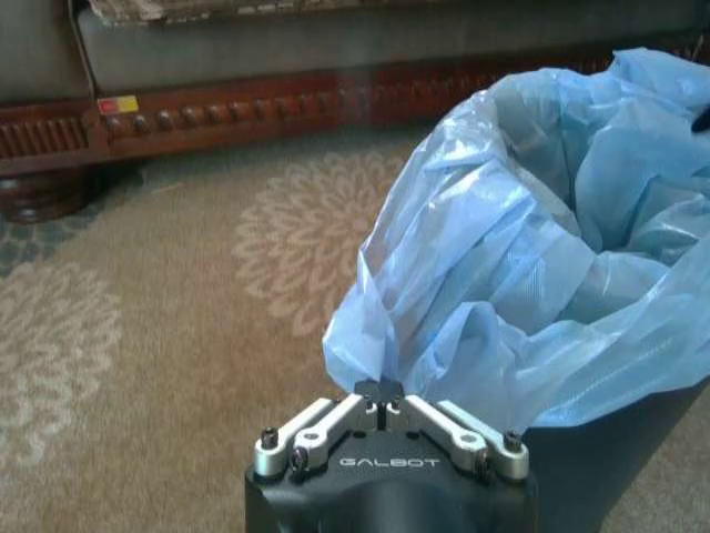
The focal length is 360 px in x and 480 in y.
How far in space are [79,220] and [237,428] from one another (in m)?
0.49

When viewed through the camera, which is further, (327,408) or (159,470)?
(159,470)

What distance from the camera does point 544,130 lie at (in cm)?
32.3

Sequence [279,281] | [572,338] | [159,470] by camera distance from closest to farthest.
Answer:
[572,338] < [159,470] < [279,281]

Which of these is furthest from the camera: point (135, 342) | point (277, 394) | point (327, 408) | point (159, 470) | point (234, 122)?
point (234, 122)

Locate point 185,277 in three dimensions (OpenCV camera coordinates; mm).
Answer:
(-276, 9, 569)

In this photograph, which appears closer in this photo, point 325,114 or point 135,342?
point 135,342

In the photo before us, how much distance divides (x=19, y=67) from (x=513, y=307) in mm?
709

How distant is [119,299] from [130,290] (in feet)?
0.06

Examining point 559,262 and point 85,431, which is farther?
point 85,431

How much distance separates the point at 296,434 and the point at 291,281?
0.45 m

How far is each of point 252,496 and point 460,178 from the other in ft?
0.58

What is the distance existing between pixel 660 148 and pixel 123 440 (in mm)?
549

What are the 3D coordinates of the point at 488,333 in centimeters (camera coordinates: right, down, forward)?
(6.8, 2.5, 19.1)

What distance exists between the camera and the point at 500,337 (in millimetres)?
192

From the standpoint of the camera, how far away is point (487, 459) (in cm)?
12.3

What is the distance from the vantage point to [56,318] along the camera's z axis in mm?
510

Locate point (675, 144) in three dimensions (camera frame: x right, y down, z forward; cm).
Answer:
(23.0, -6.8, 26.2)

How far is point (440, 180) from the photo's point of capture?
237 millimetres

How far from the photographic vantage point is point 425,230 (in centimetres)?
22.4

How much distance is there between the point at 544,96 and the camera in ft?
1.06

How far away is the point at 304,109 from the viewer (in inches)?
26.90

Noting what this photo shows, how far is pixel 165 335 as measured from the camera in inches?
19.53
